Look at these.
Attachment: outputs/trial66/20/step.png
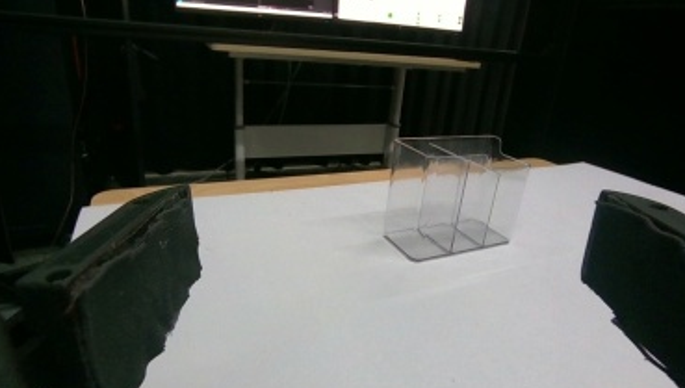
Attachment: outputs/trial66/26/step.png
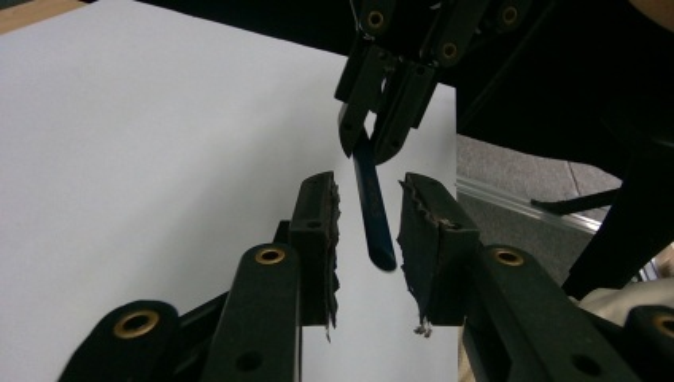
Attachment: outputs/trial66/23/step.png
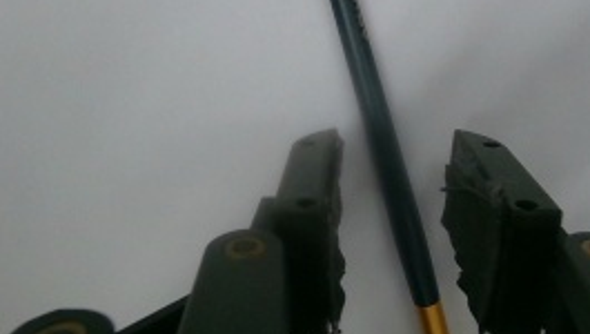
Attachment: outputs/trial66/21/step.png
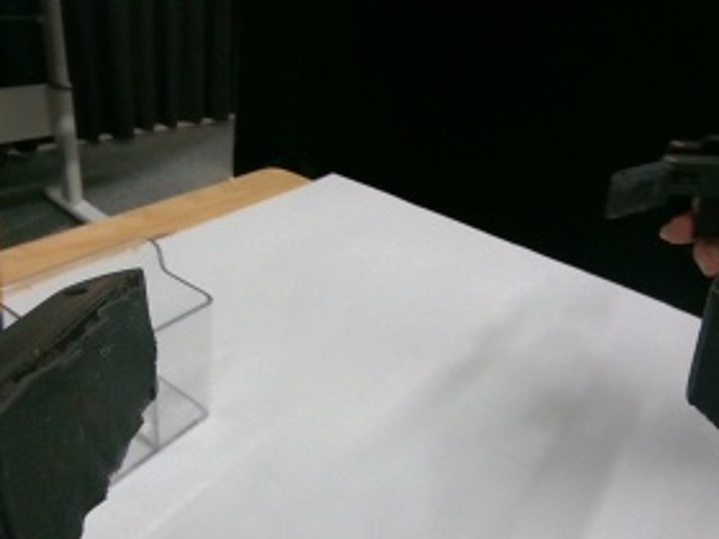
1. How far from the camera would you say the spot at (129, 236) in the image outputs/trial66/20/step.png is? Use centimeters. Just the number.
7
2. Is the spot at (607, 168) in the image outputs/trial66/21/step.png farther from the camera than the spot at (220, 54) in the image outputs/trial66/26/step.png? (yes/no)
yes
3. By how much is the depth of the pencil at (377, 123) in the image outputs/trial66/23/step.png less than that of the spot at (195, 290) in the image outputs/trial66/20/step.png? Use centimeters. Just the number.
19
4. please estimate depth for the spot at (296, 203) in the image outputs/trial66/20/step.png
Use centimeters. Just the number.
47
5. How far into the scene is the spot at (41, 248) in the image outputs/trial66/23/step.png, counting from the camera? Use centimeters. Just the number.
14
